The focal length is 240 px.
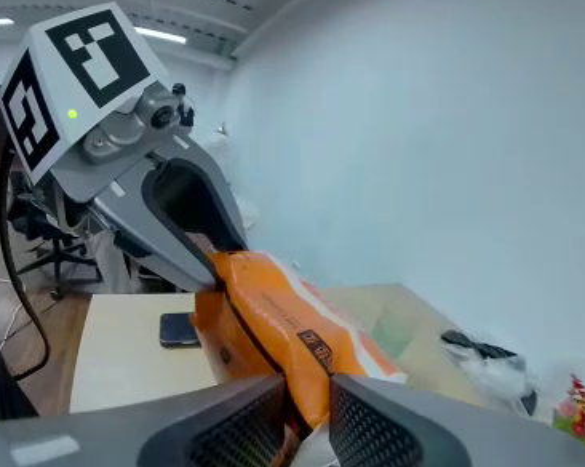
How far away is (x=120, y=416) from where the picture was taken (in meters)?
0.050

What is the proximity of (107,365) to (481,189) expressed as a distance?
1061 mm

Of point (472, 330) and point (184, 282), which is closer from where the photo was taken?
point (184, 282)

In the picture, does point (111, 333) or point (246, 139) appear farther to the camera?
point (246, 139)

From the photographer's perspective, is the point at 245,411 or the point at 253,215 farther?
the point at 253,215

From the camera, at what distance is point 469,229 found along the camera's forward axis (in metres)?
0.707

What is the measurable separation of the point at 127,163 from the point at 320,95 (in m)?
1.674

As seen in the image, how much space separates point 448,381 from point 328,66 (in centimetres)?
180.1

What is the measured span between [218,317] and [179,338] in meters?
0.305

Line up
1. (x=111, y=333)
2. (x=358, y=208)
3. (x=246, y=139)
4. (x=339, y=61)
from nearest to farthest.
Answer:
1. (x=111, y=333)
2. (x=358, y=208)
3. (x=339, y=61)
4. (x=246, y=139)

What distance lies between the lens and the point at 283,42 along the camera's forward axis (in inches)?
82.68

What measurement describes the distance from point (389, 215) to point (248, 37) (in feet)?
11.138

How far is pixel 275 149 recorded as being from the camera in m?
2.041

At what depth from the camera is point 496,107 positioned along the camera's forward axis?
0.621 meters

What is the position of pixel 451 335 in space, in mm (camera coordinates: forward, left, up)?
(598, -480, -302)

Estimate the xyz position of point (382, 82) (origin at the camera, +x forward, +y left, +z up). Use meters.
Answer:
(1.068, -0.437, 0.769)

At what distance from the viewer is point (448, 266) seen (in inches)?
30.03

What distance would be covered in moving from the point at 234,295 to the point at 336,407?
3.34 inches

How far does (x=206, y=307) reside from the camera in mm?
163

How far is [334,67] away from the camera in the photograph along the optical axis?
55.21 inches

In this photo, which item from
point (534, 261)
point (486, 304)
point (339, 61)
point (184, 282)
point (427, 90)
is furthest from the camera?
point (339, 61)

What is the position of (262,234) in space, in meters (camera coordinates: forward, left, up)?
(2.169, 0.267, -0.005)

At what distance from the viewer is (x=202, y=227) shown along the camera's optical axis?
8.13 inches
